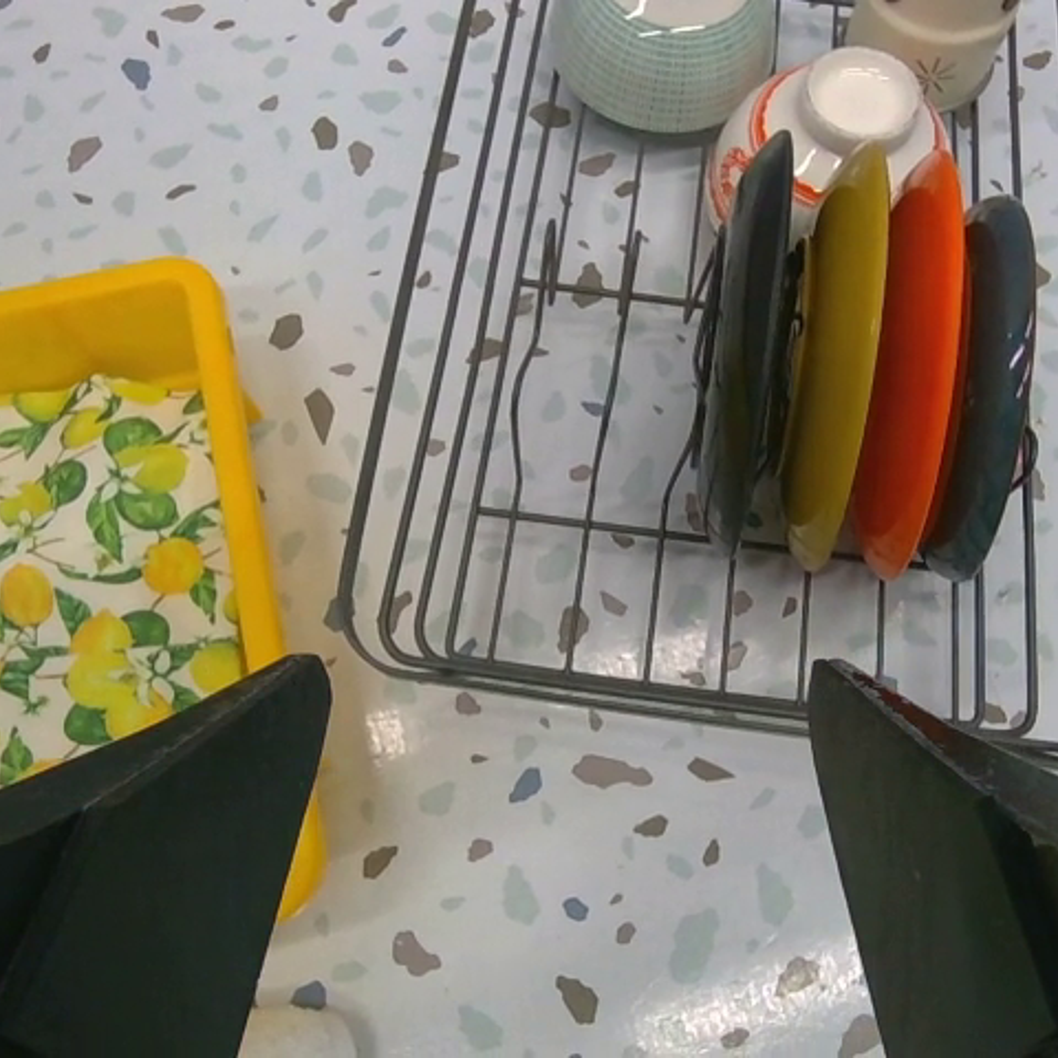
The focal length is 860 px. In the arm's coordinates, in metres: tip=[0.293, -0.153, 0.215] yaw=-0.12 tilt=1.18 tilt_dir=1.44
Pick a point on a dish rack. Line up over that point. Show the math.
Dish rack: at (527, 552)
Spot straight below the gripper: (571, 768)
Gap right in the image ≈ -0.020 m
Gap up in the image ≈ 0.088 m
Image right, in the arm's axes = (cos(yaw), sin(yaw)) = (cos(-0.12), sin(-0.12)) = (0.993, -0.120)
Image up, in the arm's axes = (-sin(yaw), cos(yaw)) = (0.120, 0.993)
Move = gap right * image right + gap up * image up = -0.020 * (0.993, -0.120) + 0.088 * (0.120, 0.993) = (-0.009, 0.090) m
Target = tip + move = (0.293, -0.153) + (-0.009, 0.090) = (0.284, -0.063) m
Distance to move = sqrt((-0.009)^2 + 0.090^2) = 0.090 m
Lined up to begin with (within 0.02 m)? 0.090 >= 0.02, so no
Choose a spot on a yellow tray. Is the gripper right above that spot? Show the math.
Yellow tray: at (146, 320)
Spot straight below the gripper: (571, 768)
Gap right in the image ≈ -0.171 m
Gap up in the image ≈ 0.167 m
Image right, in the arm's axes = (cos(yaw), sin(yaw)) = (cos(-0.12), sin(-0.12)) = (0.993, -0.120)
Image up, in the arm's axes = (-sin(yaw), cos(yaw)) = (0.120, 0.993)
Move = gap right * image right + gap up * image up = -0.171 * (0.993, -0.120) + 0.167 * (0.120, 0.993) = (-0.150, 0.186) m
Target = tip + move = (0.293, -0.153) + (-0.150, 0.186) = (0.143, 0.033) m
Distance to move = sqrt((-0.150)^2 + 0.186^2) = 0.239 m
Lined up (within 0.02 m)? 0.239 >= 0.02, so no
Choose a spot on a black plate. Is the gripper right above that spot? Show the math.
Black plate: at (754, 307)
Spot straight below the gripper: (571, 768)
Gap right in the image ≈ 0.051 m
Gap up in the image ≈ 0.117 m
Image right, in the arm's axes = (cos(yaw), sin(yaw)) = (cos(-0.12), sin(-0.12)) = (0.993, -0.120)
Image up, in the arm's axes = (-sin(yaw), cos(yaw)) = (0.120, 0.993)
Move = gap right * image right + gap up * image up = 0.051 * (0.993, -0.120) + 0.117 * (0.120, 0.993) = (0.065, 0.110) m
Target = tip + move = (0.293, -0.153) + (0.065, 0.110) = (0.358, -0.043) m
Distance to move = sqrt(0.065^2 + 0.110^2) = 0.128 m
Lined up (within 0.02 m)? 0.128 >= 0.02, so no
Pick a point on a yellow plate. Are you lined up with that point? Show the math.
Yellow plate: at (847, 263)
Spot straight below the gripper: (571, 768)
Gap right in the image ≈ 0.080 m
Gap up in the image ≈ 0.132 m
Image right, in the arm's axes = (cos(yaw), sin(yaw)) = (cos(-0.12), sin(-0.12)) = (0.993, -0.120)
Image up, in the arm's axes = (-sin(yaw), cos(yaw)) = (0.120, 0.993)
Move = gap right * image right + gap up * image up = 0.080 * (0.993, -0.120) + 0.132 * (0.120, 0.993) = (0.095, 0.121) m
Target = tip + move = (0.293, -0.153) + (0.095, 0.121) = (0.388, -0.032) m
Distance to move = sqrt(0.095^2 + 0.121^2) = 0.154 m
Lined up (within 0.02 m)? 0.154 >= 0.02, so no
